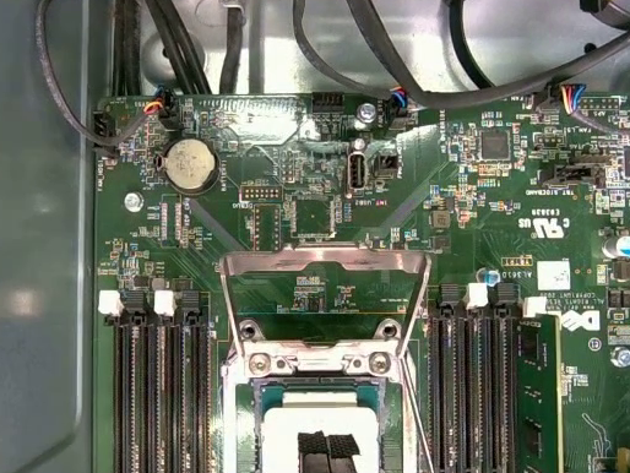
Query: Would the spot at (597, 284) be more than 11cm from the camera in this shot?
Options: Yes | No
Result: Yes
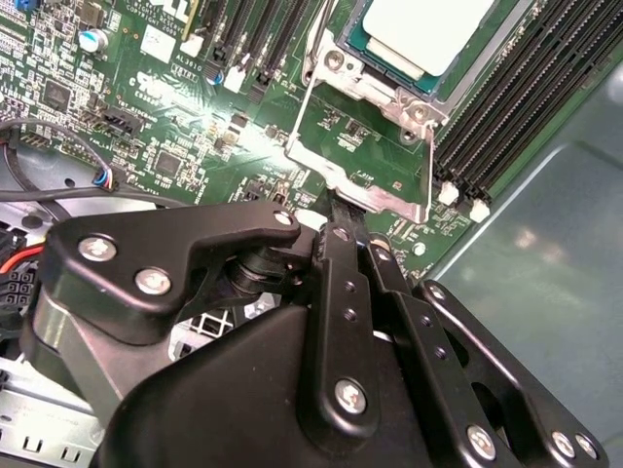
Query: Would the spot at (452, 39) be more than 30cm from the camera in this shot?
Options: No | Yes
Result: No
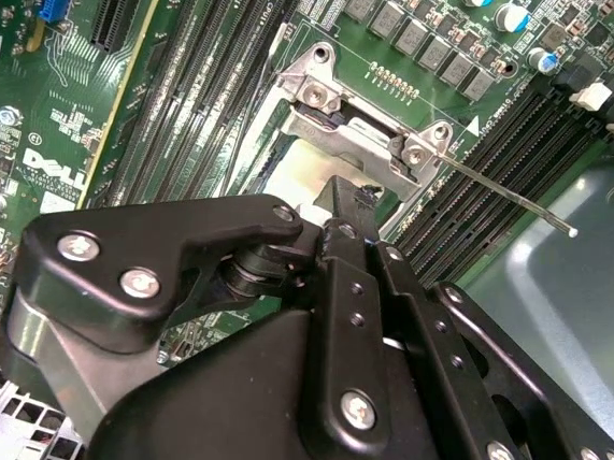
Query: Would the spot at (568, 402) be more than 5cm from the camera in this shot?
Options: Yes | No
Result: Yes
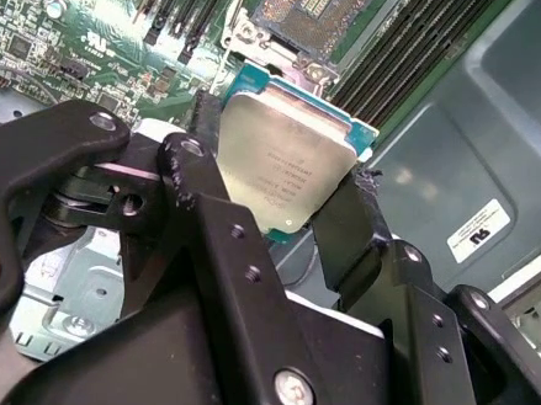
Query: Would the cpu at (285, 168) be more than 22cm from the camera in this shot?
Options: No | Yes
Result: No
